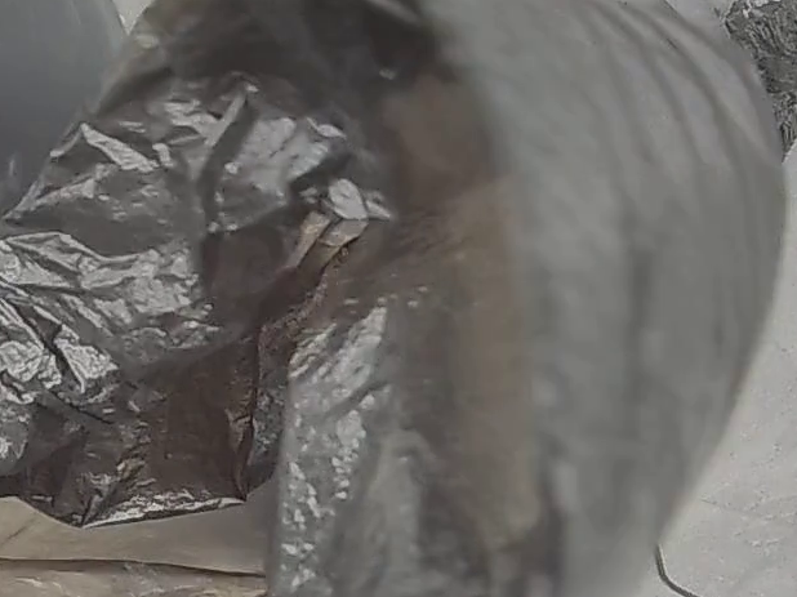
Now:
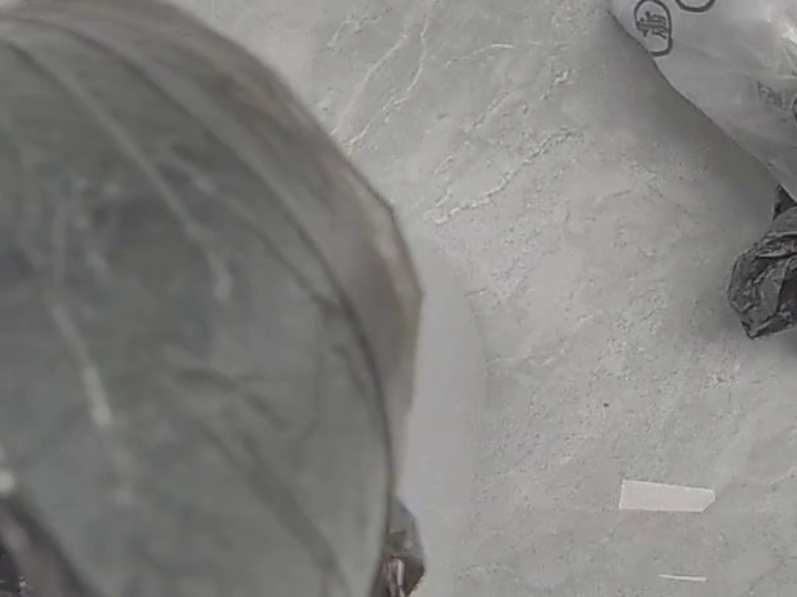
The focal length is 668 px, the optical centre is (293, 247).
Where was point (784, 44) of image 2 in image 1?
out of view
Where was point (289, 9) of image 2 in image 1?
out of view
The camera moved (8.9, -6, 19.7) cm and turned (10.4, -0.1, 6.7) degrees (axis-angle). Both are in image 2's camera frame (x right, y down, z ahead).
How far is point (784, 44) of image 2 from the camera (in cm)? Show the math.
In image 1: out of view, so can't triangulate
Estimated depth ≈ 19.2 cm
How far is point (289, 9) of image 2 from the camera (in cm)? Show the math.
In image 1: out of view, so can't triangulate
Estimated depth ≈ 33.5 cm
